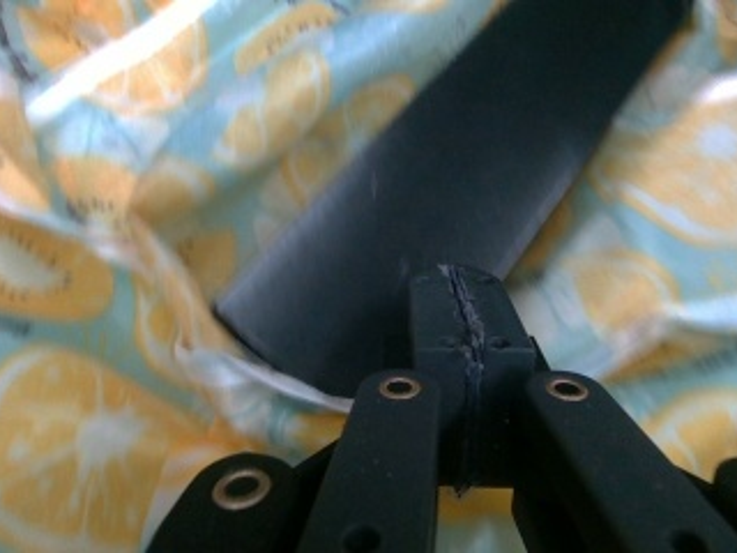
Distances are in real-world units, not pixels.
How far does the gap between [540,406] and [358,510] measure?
30mm

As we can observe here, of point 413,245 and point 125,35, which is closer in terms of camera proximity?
point 413,245

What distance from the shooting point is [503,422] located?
8.0 centimetres

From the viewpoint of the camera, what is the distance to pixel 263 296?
0.12 meters

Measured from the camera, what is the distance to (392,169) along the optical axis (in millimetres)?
138

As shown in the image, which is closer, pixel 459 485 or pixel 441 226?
pixel 459 485

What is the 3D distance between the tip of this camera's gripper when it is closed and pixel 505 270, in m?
0.03

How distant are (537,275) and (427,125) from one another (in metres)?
0.06

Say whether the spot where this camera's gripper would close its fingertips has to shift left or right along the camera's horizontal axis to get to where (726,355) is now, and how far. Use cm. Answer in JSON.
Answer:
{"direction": "right", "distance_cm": 8.1}

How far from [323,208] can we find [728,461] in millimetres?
100

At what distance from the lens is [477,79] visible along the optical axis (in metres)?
0.16

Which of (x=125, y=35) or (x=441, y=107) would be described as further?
(x=125, y=35)

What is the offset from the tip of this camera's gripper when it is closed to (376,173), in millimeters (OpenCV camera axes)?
(-16, -36, 25)

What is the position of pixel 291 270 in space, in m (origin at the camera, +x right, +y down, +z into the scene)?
(-0.018, -0.001, 0.123)

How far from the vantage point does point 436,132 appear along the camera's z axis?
0.487 ft

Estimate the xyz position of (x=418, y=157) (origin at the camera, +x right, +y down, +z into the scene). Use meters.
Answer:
(0.014, -0.034, 0.141)

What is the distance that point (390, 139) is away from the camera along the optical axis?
0.14 metres

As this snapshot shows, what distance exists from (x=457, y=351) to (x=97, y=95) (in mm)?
179

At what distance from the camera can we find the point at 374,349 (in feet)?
0.39

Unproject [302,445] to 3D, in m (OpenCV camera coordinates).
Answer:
(-0.015, 0.040, 0.121)

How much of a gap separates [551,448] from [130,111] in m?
0.19

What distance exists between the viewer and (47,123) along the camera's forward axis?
0.19 meters

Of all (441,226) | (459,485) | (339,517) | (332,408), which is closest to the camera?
(339,517)

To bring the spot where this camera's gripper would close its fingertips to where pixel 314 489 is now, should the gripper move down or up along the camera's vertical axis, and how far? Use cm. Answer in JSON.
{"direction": "down", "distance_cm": 1.9}

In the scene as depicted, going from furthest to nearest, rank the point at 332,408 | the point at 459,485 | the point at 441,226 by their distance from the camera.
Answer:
the point at 441,226 > the point at 332,408 > the point at 459,485

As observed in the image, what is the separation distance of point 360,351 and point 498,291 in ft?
0.12

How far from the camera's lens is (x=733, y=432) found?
0.12m
